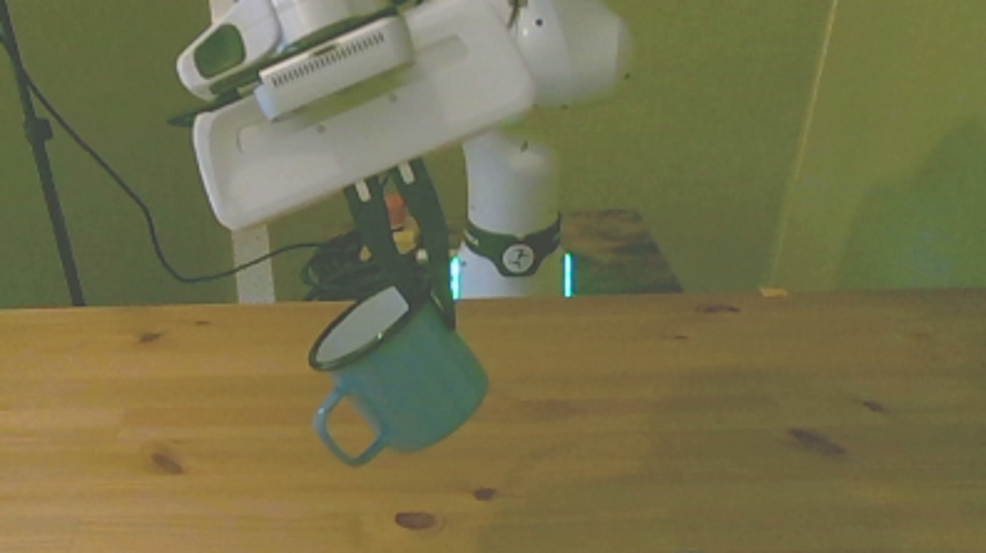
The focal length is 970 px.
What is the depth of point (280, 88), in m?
0.555
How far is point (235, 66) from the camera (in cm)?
54.5
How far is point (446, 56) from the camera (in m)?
0.548
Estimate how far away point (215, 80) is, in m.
0.549
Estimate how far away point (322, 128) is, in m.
0.559
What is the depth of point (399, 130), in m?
0.554
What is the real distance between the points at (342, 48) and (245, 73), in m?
0.058
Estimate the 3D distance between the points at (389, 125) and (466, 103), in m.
0.045
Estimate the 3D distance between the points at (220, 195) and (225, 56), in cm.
7.8
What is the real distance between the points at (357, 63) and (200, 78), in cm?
8.9
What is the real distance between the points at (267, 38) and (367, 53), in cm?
5.6
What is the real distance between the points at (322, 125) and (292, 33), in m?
0.054
